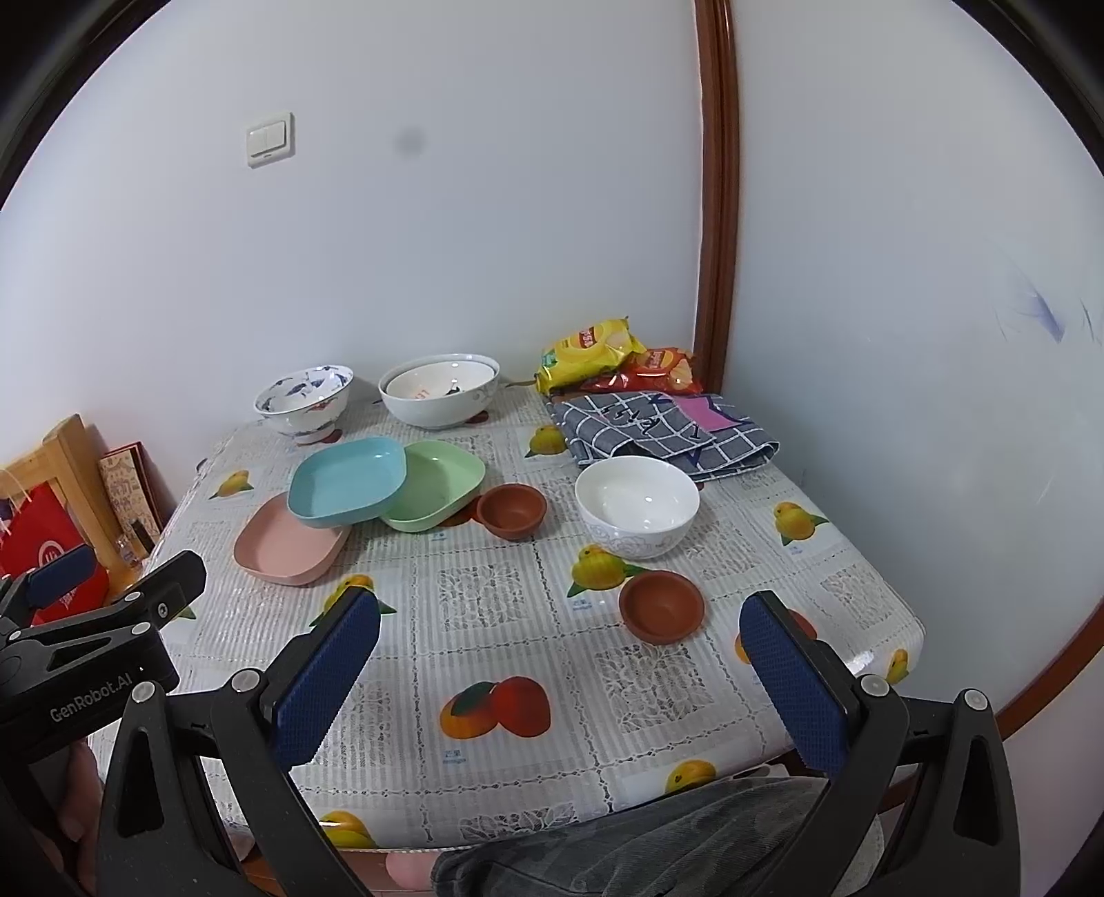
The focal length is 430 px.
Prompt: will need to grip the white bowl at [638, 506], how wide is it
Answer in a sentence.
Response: For the white bowl at [638, 506], the width is 116 mm.

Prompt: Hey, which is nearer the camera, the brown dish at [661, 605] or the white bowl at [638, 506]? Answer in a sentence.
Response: In the depth comparison of the brown dish at [661, 605] and the white bowl at [638, 506], the closer one is the brown dish.

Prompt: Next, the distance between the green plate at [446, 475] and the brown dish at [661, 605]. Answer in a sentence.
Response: The real-world distance between the green plate at [446, 475] and the brown dish at [661, 605] is approximately 311 mm.

